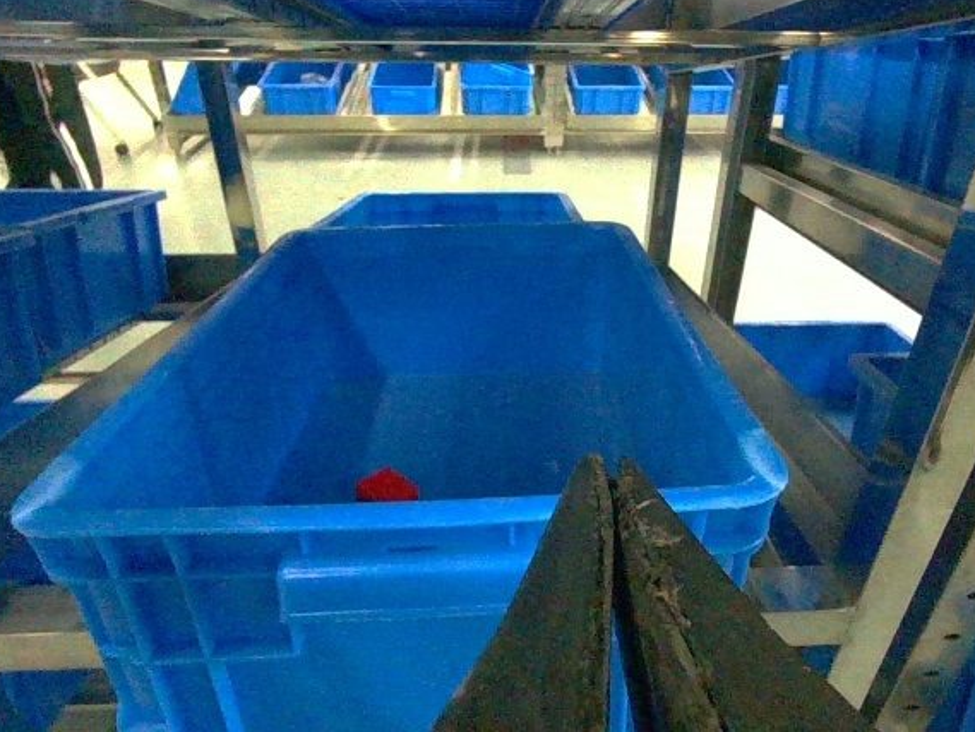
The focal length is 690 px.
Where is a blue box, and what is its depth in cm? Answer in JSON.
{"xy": [95, 276], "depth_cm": 90.7}
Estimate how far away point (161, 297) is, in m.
1.09
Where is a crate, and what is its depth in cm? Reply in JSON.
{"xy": [203, 638], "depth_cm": 29.2}
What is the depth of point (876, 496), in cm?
43.2
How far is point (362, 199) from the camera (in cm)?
102.2
